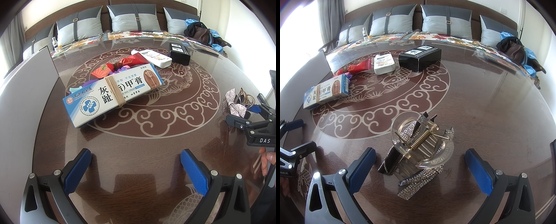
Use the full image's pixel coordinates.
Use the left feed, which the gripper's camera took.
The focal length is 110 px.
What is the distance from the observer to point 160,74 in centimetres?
20.4

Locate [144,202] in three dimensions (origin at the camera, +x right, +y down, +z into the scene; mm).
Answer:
(9, 85, 84)

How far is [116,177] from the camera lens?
0.324ft

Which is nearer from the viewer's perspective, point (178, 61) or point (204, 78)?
point (204, 78)

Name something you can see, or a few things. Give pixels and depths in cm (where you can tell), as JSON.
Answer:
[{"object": "small bottle", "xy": [54, 43]}, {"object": "blue-and-white nail cream box", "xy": [110, 95], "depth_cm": 12.7}, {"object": "black box", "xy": [179, 52], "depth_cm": 21.5}, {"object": "red packet", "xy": [120, 66], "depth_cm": 18.9}, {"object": "white bottle", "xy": [155, 58], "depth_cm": 22.1}, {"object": "grey board", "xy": [25, 96]}]

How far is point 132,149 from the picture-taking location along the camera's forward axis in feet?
0.383

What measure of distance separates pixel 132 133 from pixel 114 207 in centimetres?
9.0

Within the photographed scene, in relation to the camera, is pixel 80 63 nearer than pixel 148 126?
No

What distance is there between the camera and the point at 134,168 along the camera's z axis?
105 millimetres

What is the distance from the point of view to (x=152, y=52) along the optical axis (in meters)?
0.242

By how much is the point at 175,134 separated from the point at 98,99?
0.345ft

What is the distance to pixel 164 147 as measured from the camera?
11.8 centimetres

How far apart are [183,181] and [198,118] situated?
95mm

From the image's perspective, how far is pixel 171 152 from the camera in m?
0.114

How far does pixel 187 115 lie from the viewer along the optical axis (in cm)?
14.4

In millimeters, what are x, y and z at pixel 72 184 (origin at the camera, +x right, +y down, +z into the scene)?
(-51, 53, 63)

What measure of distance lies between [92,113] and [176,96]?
0.436 ft

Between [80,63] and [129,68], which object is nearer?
[129,68]
